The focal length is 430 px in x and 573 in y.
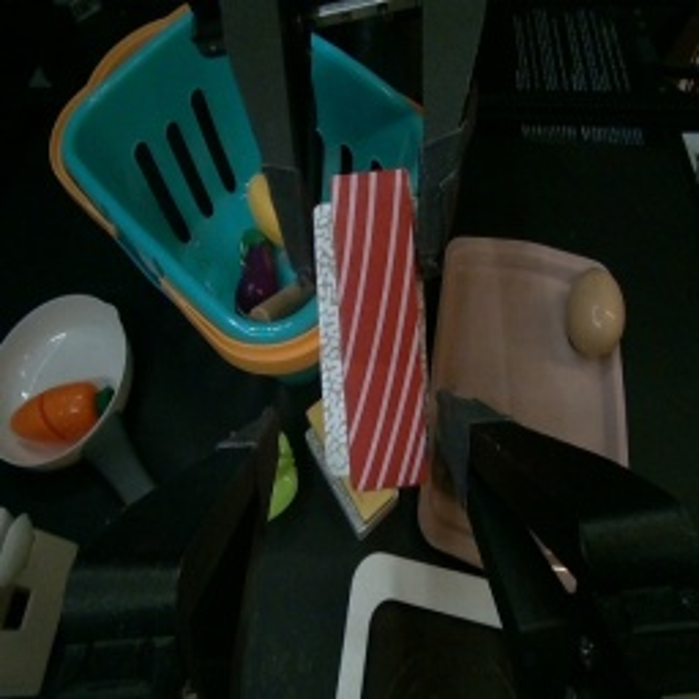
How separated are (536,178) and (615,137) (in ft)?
0.347

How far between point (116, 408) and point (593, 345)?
38.3cm

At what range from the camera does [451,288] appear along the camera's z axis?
0.389m

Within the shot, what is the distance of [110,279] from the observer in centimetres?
40.7

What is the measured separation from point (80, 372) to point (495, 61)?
1.728 ft

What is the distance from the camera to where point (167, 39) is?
1.156 ft

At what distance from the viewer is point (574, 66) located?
52.1 cm

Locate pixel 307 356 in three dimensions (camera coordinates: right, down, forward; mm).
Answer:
(-24, 1, 234)

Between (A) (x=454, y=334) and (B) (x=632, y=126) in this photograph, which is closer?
(A) (x=454, y=334)

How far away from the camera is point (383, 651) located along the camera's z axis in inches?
10.27

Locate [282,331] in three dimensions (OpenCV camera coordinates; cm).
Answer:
(-3.7, -0.9, 23.2)

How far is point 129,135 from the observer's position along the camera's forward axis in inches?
14.00

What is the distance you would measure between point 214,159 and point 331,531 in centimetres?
29.1

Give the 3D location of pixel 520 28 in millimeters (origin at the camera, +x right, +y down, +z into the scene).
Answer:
(221, -317, 552)

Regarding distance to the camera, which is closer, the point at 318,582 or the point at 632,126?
the point at 318,582

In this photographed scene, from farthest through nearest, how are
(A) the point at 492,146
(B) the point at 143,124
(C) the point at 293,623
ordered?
(A) the point at 492,146, (B) the point at 143,124, (C) the point at 293,623

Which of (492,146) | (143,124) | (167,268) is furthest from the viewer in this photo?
(492,146)

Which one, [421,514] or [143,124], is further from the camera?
[143,124]

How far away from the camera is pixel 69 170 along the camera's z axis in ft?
0.972

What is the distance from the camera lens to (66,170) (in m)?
0.300

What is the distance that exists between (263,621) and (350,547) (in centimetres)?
7.1

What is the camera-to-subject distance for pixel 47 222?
43.9cm

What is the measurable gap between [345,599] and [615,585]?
25.3cm
